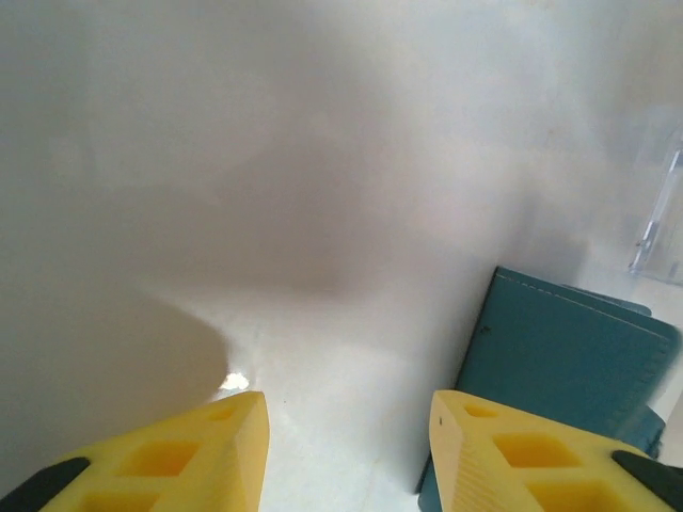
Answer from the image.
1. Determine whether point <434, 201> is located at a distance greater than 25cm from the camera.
No.
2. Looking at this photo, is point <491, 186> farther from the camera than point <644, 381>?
Yes.
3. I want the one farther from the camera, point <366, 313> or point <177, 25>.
Point <366, 313>.
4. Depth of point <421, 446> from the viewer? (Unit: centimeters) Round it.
16cm.
